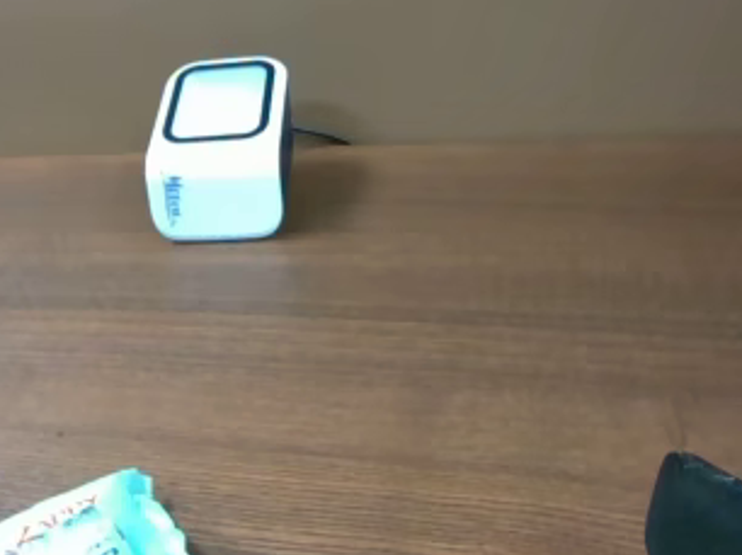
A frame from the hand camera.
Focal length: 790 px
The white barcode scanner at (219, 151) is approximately 93 millimetres in width.
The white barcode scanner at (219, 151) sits 502 millimetres from the camera.
